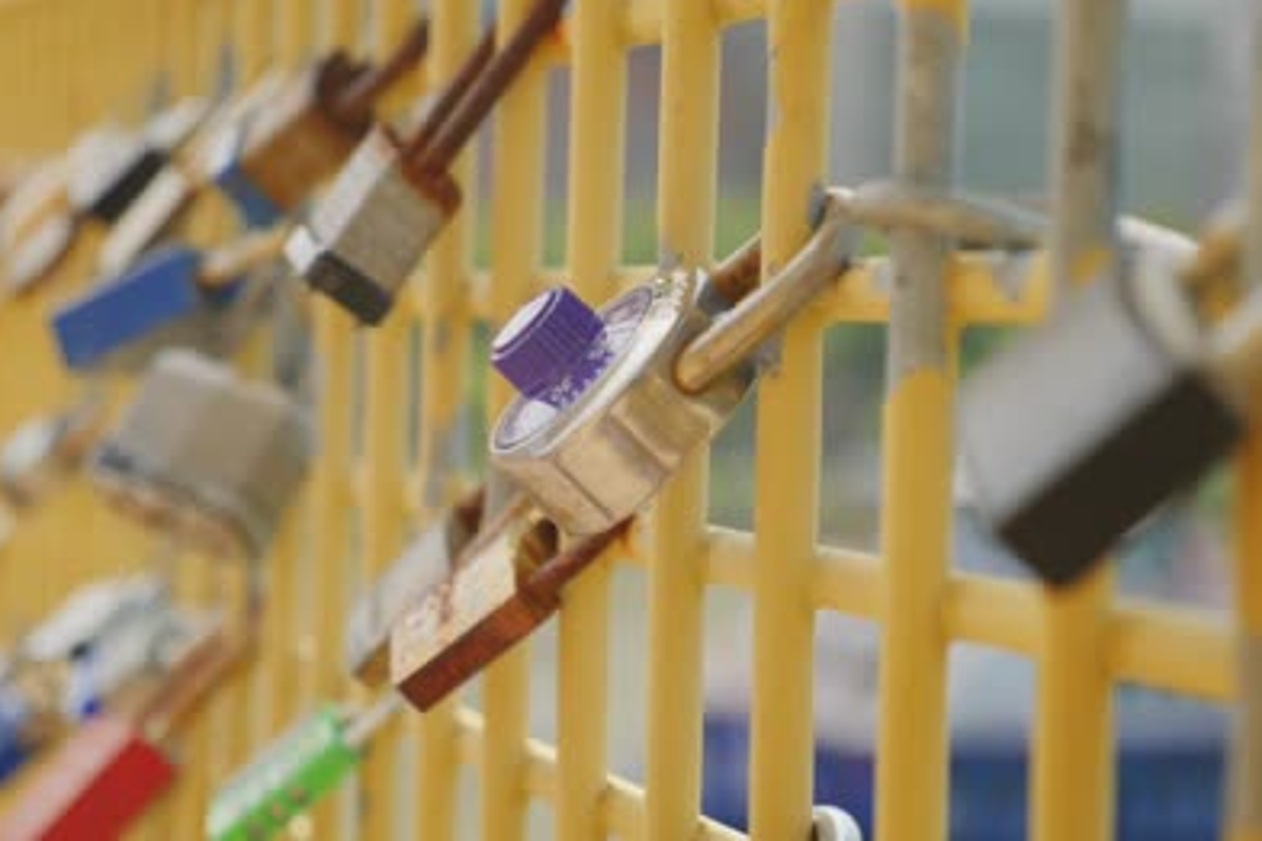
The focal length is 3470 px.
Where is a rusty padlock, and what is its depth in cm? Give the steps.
Location: (489, 601)
Edge pixels: (396, 688), (627, 524)
Apparent size = sqrt((627 - 396)^2 + (688 - 524)^2) = 283 px
Actual size: about 4.5 cm
Distance = focal length * actual size / apparent size = 3470 * 4.5 / 283 = 55.2 cm
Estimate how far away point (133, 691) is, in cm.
77.5
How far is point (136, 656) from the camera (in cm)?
77.8
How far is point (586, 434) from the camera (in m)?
0.49
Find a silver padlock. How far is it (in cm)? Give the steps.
Location: (672, 361)
Edge pixels: (499, 463), (968, 200)
Apparent size = sqrt((968 - 499)^2 + (463 - 200)^2) = 538 px
Actual size: about 7.7 cm
Distance = focal length * actual size / apparent size = 3470 * 7.7 / 538 = 49.7 cm
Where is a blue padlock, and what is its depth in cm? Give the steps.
Location: (142, 312)
Edge pixels: (59, 345), (236, 287)
Apparent size = sqrt((236 - 59)^2 + (345 - 287)^2) = 186 px
Actual size: about 3.9 cm
Distance = focal length * actual size / apparent size = 3470 * 3.9 / 186 = 72.8 cm
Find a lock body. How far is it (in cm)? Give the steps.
Location: (1093, 422)
Edge pixels: (1006, 544), (1186, 300)
Apparent size = sqrt((1186 - 1006)^2 + (544 - 300)^2) = 303 px
Actual size: about 3.6 cm
Distance = focal length * actual size / apparent size = 3470 * 3.6 / 303 = 41.2 cm
